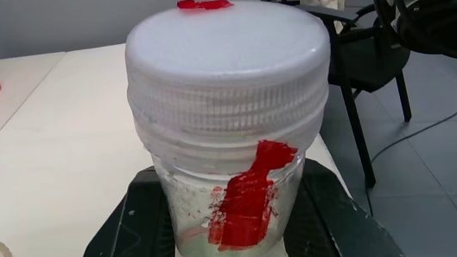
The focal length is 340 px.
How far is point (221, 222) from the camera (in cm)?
6.7
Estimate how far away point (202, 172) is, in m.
0.061
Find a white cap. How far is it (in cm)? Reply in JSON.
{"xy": [224, 80], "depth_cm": 5.2}
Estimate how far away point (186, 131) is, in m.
0.057
